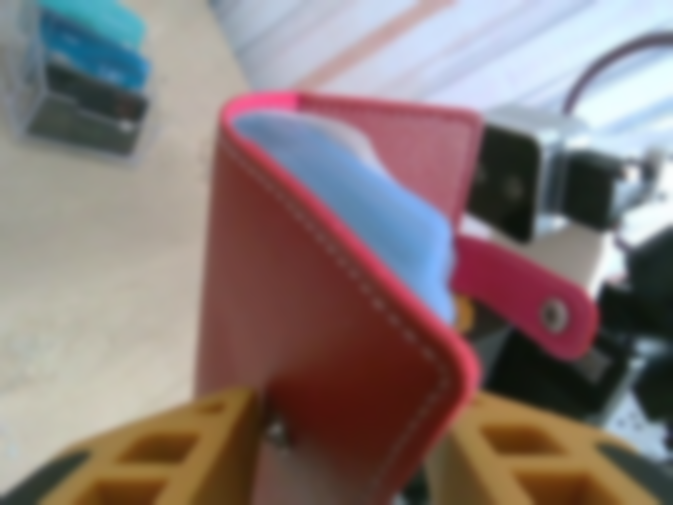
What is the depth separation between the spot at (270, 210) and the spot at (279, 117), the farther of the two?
About 2.4 centimetres
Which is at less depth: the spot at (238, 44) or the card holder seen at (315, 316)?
The card holder seen at (315, 316)
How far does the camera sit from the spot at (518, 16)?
About 60.2 centimetres
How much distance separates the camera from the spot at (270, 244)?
About 7.4 centimetres
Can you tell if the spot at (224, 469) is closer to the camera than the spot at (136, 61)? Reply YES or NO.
YES
